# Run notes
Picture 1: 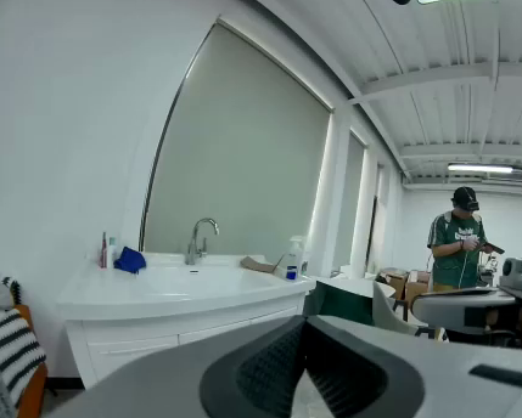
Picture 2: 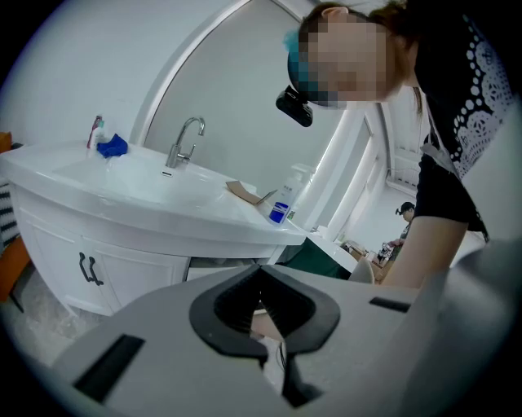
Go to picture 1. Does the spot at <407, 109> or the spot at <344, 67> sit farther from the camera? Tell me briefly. It's the spot at <407, 109>.
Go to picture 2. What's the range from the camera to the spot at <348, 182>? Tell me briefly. About 6.1 ft.
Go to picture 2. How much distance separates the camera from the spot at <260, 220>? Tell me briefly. About 1.4 ft.
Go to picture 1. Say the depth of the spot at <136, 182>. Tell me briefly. It's roughly 2.8 ft from the lens.
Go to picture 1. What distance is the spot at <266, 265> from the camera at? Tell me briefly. The spot at <266, 265> sits about 3.7 ft away.
